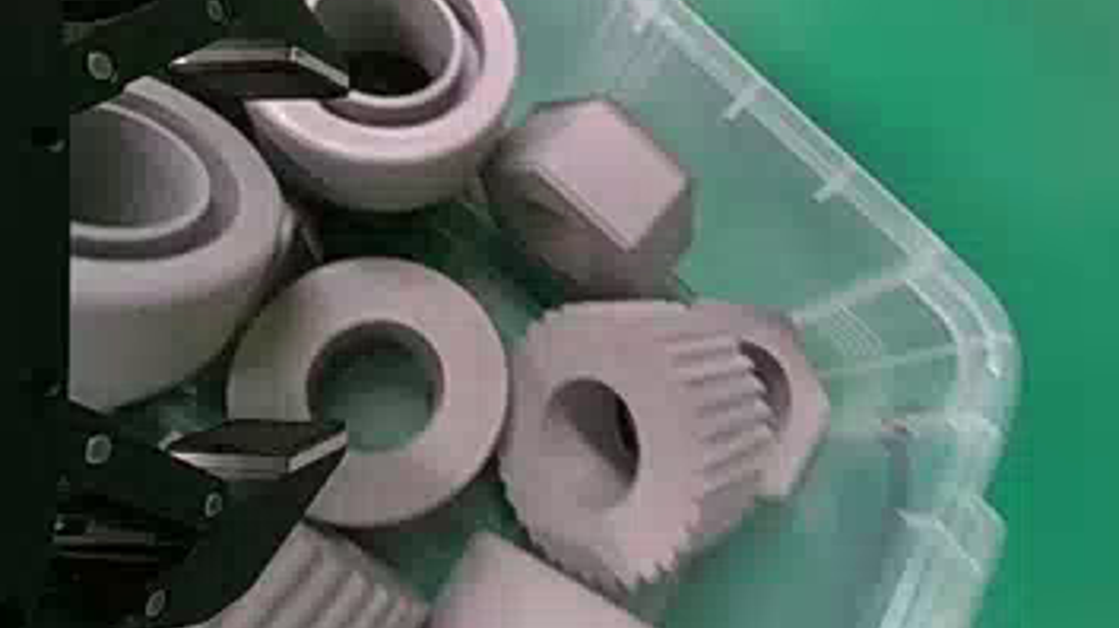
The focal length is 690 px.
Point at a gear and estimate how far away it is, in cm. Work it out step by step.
Location: (648, 372)
Edges: (637, 306), (637, 585)
Size in the image = 585 - 306 = 279 px
Real size ≈ 10.0 cm
Depth = focal length × real size / size in the image = 690 × 10.0 / 279 = 24.7 cm
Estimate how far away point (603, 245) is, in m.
0.281
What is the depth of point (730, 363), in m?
0.262
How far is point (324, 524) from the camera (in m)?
0.242
